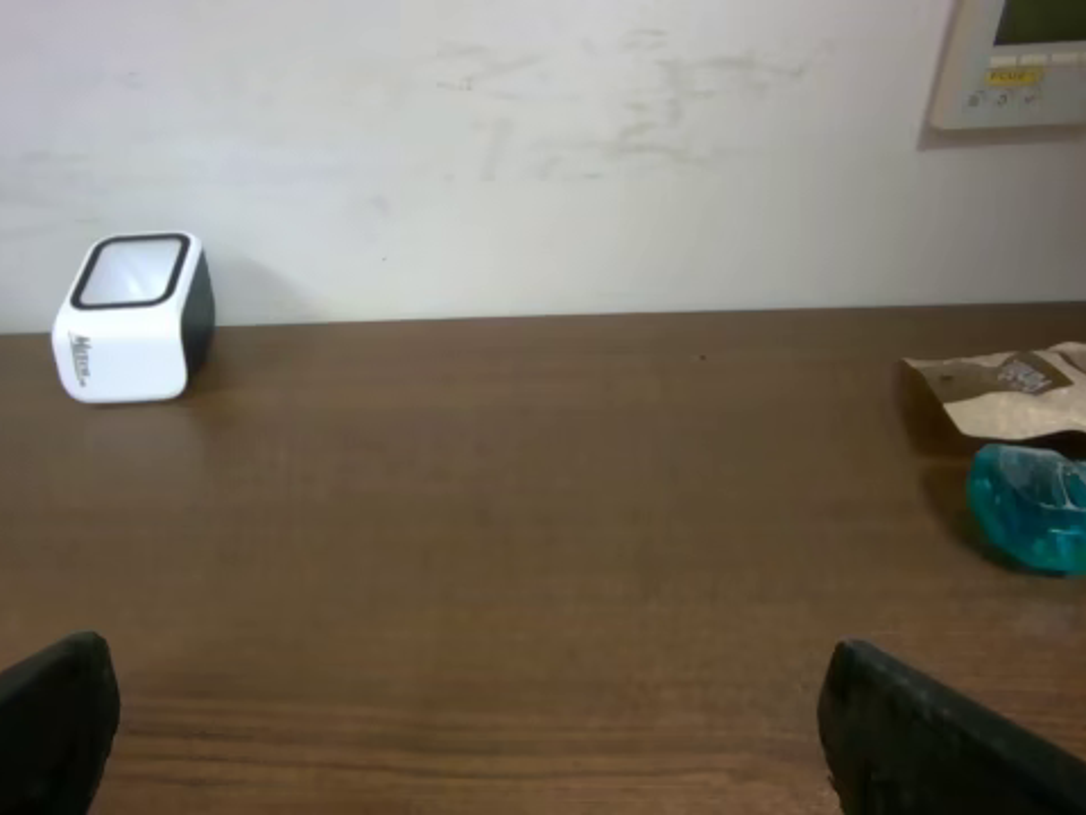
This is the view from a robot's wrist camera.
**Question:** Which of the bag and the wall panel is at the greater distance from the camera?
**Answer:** wall panel

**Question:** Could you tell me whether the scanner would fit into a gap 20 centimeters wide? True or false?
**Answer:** true

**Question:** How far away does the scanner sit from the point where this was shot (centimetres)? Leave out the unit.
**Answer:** 50.0

